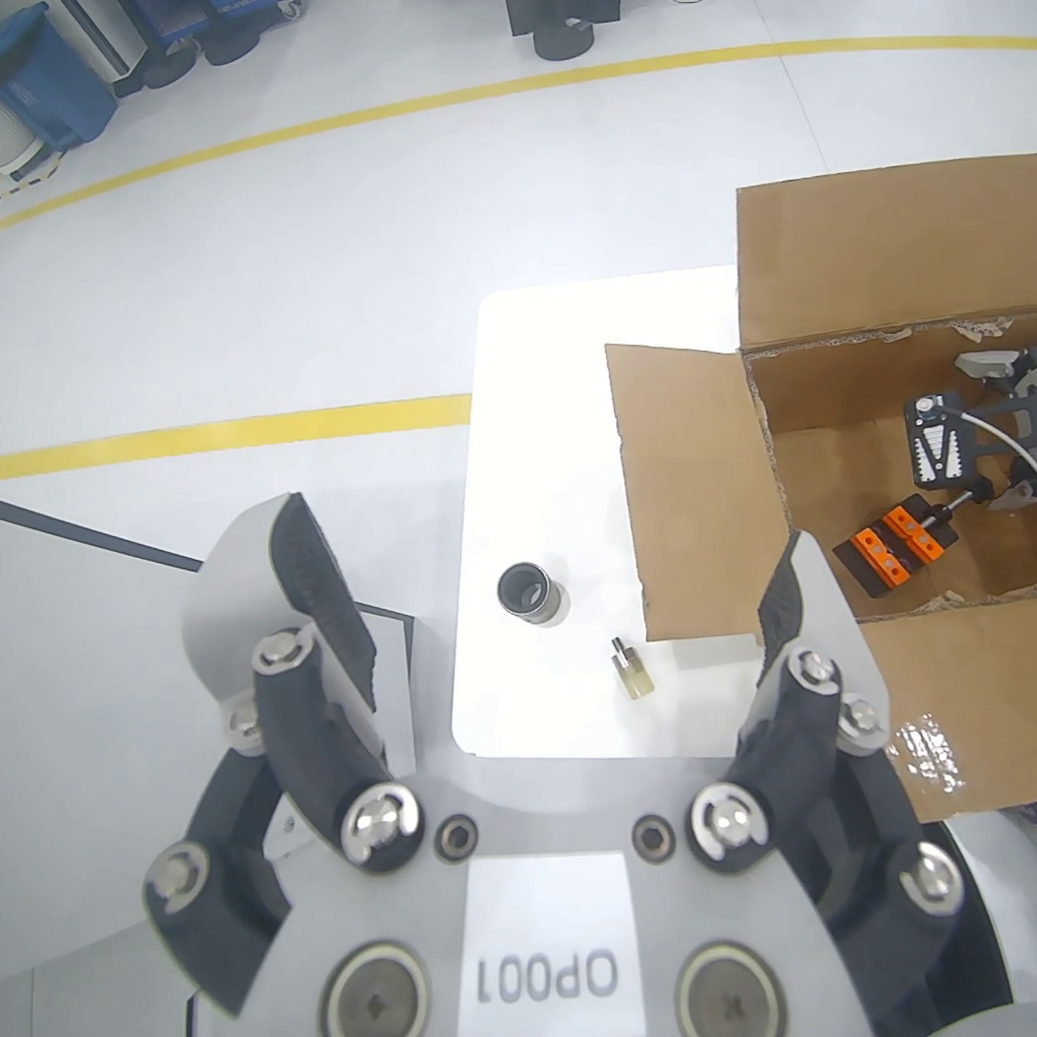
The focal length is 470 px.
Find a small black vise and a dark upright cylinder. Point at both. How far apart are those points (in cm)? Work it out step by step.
Small black vise: pixel (893, 552), depth ≈ 43.7 cm
Dark upright cylinder: pixel (534, 593), depth ≈ 45.2 cm
Gap in the image plane ≈ 34.4 cm
Depth gap = 45.2 - 43.7 = 1.5 cm
Distance = √(gap in the image plane² + depth gap²) = √(34.4² + 1.5²) = 34.4 cm
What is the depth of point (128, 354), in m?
1.542
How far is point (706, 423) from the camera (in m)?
0.362
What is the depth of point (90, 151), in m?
2.143
